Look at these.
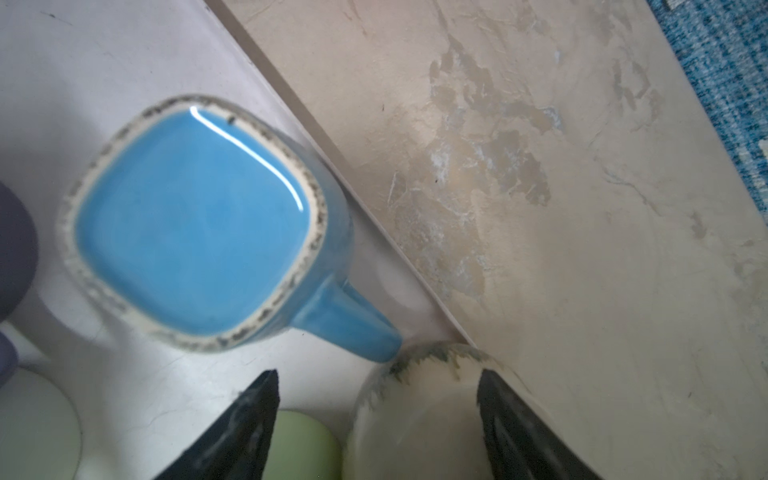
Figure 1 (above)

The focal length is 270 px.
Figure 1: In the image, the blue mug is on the left.
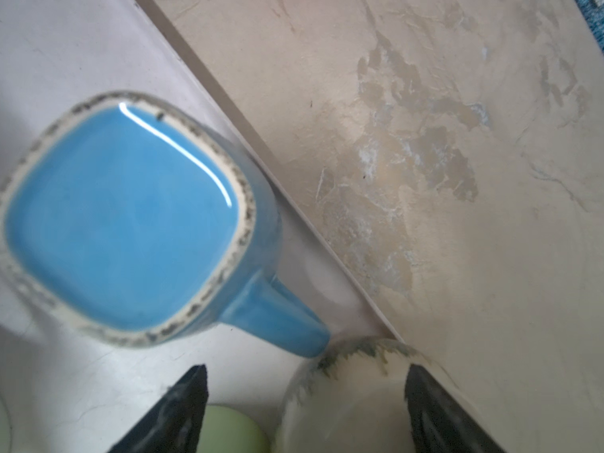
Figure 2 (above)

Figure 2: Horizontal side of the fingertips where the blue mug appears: left
